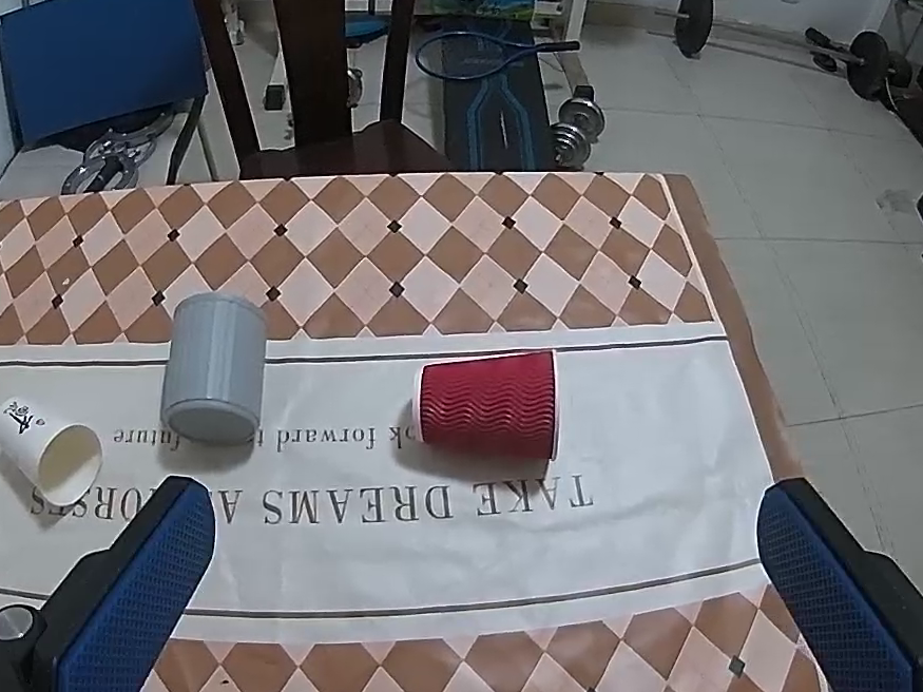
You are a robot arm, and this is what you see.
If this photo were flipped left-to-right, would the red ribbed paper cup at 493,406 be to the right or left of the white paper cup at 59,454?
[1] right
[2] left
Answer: 2
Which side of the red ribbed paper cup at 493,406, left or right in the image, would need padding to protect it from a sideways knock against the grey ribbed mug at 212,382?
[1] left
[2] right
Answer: 1
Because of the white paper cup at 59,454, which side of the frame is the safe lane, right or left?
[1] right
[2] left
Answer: 1
